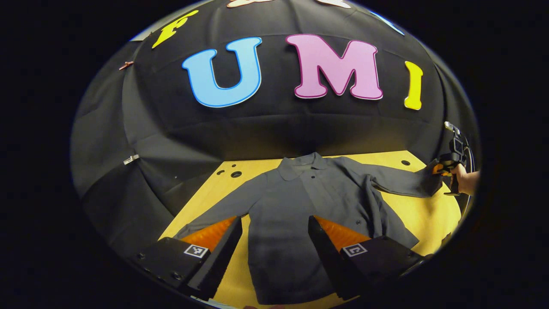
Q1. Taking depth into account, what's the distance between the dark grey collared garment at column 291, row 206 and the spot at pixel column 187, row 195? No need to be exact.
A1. 27in.

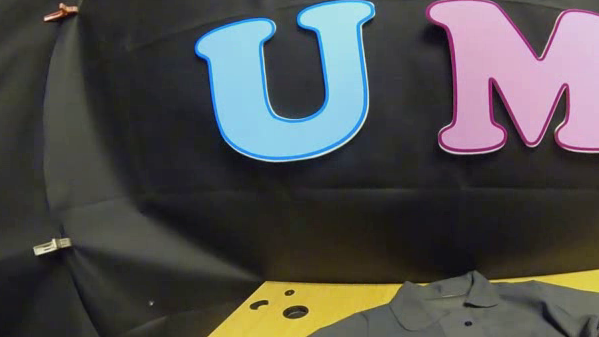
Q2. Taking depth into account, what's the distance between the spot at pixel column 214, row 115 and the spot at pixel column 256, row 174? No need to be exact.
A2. 6in.

